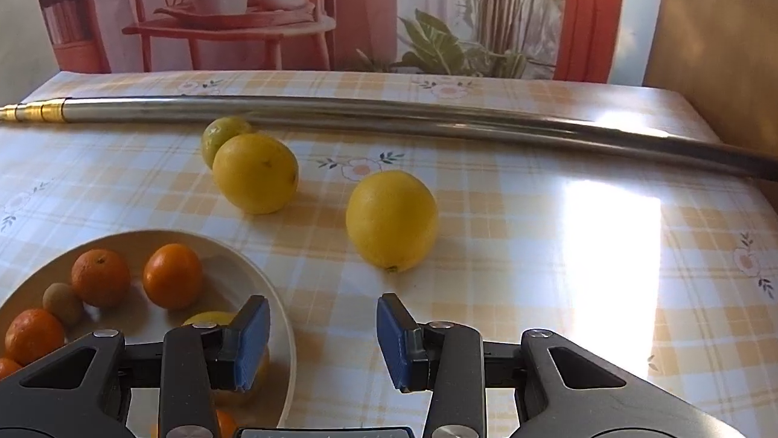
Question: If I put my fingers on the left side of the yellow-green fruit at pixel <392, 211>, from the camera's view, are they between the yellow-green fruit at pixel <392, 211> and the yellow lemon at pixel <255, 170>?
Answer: yes

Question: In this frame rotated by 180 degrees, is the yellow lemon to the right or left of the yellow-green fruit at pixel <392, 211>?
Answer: right

